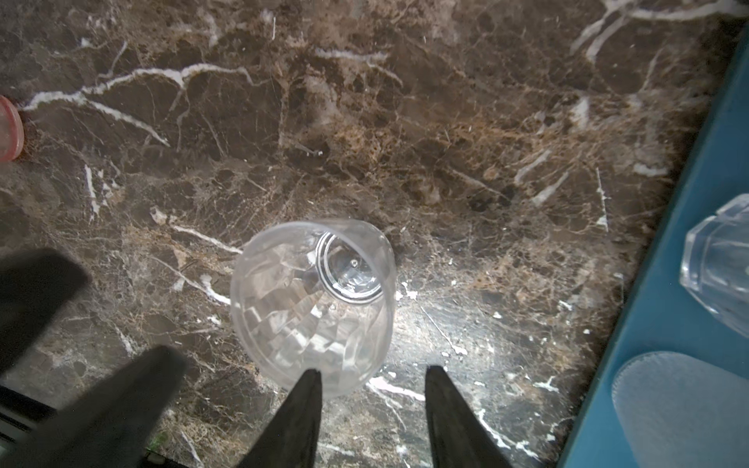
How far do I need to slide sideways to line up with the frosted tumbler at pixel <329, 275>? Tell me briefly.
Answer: Just about 3.3 centimeters left.
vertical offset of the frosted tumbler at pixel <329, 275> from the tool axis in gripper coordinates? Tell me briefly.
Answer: Shift 2.2 centimeters down.
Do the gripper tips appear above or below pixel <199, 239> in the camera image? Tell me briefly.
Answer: In the camera image, the gripper tips are below pixel <199, 239>.
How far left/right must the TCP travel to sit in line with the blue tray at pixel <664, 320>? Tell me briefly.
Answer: Around 16.1 centimeters right.
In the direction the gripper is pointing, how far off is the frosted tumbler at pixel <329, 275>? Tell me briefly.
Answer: Around 9.4 centimeters to go.
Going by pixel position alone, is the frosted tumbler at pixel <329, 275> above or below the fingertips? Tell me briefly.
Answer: In the picture, the frosted tumbler at pixel <329, 275> is above the fingertips.
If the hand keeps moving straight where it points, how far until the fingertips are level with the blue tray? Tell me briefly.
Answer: Roughly 4.9 centimeters ahead of the tips.
